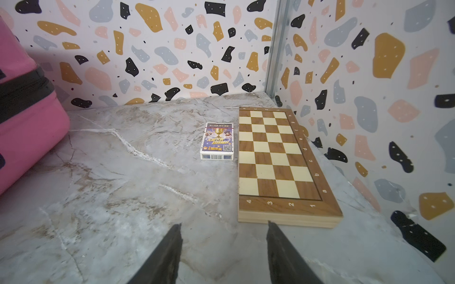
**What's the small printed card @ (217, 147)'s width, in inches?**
I'd put it at 2.2 in.

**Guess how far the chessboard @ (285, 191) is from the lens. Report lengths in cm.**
Roughly 20.3 cm.

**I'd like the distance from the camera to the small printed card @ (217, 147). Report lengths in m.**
Estimated at 0.284 m.

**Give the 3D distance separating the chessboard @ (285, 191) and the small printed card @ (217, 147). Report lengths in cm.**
Close to 13.1 cm.

